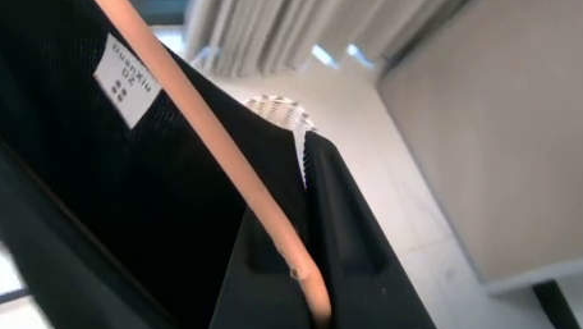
Operator: Tell me how far into the scene the point at (574, 280) sits, measured from the camera. Give it in cm. Reply in plain English.
Robot: About 142 centimetres from the camera.
Operator: Estimate the distance that separates the point at (577, 287) and the point at (306, 62). Give it in cm. Reply in plain English.
Robot: ~117 centimetres
Operator: Who is nearer to the camera, the point at (339, 50) or the point at (541, 191)? Reply in plain English.
Robot: Going with the point at (541, 191).
